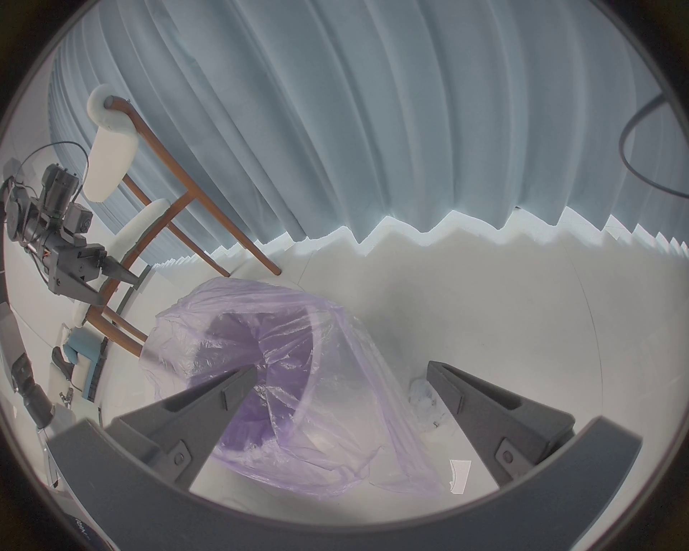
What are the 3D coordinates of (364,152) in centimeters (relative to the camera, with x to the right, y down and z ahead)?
(5.5, -32.7, 43.4)

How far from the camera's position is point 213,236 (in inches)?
33.10

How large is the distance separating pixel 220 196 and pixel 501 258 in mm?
949

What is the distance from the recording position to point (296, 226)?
61.8 centimetres

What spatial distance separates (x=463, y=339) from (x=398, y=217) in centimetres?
39.2

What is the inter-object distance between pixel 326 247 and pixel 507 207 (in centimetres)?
55.9

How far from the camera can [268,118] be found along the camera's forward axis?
1.174 ft

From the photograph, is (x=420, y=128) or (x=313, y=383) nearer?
(x=313, y=383)

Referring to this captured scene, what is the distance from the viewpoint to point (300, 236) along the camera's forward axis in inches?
25.54

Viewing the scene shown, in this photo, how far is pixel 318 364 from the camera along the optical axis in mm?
156

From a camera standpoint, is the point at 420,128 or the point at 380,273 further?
the point at 380,273

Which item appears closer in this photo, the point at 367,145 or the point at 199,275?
the point at 367,145

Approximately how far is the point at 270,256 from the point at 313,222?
0.909 ft

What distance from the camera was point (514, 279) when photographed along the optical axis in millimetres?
337

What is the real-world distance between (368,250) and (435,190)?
0.849 ft

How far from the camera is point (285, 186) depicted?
497mm

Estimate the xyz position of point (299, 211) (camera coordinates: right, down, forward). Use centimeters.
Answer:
(-14.1, -20.7, 56.6)

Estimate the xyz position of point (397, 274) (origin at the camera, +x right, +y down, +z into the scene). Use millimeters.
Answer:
(140, -6, 477)

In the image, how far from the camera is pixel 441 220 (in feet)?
1.600

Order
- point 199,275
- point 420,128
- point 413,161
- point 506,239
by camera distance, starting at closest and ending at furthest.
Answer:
point 420,128
point 413,161
point 506,239
point 199,275

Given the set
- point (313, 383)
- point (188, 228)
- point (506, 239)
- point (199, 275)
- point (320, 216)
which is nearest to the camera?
point (313, 383)

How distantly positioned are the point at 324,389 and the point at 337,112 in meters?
0.511

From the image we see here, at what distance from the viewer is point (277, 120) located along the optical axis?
372 millimetres
